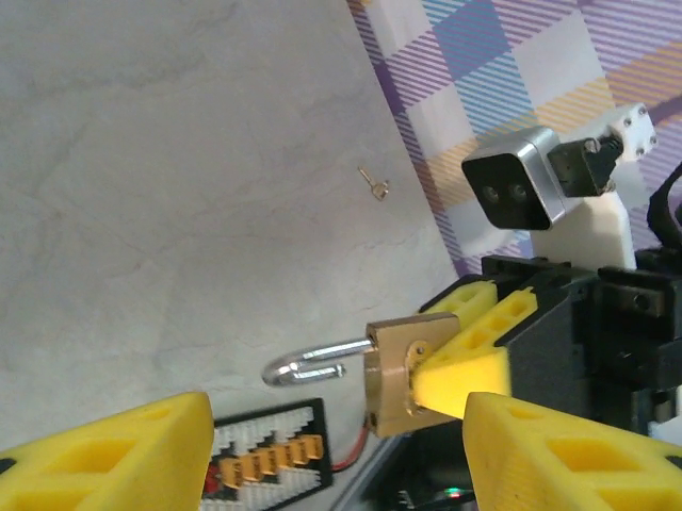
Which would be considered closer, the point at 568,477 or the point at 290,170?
the point at 568,477

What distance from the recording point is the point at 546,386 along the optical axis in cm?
16.0

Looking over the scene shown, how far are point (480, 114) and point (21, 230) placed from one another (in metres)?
0.587

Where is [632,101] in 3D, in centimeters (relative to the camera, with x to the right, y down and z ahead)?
(37.1, -19.4, 51.6)

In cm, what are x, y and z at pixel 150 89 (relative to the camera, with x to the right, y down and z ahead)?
(-14.2, -12.8, 31.9)

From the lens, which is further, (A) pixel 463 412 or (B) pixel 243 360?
(B) pixel 243 360

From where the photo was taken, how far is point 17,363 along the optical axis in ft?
0.706

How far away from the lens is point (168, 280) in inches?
11.40

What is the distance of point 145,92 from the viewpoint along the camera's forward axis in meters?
0.315

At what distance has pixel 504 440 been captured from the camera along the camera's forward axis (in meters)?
0.073

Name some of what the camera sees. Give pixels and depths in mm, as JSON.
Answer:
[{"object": "desk", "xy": [160, 160], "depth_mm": 309}, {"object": "checked wall", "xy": [512, 75], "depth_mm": 583}, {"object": "key", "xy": [374, 185], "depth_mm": 521}]

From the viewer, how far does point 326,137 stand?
0.476 m

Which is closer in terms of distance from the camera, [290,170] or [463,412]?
[463,412]

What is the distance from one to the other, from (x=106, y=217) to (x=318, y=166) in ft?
0.767

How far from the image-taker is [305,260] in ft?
1.297

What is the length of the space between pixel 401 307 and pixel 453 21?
0.430 metres

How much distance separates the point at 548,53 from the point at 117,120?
1.762 feet

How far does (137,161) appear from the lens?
295 mm
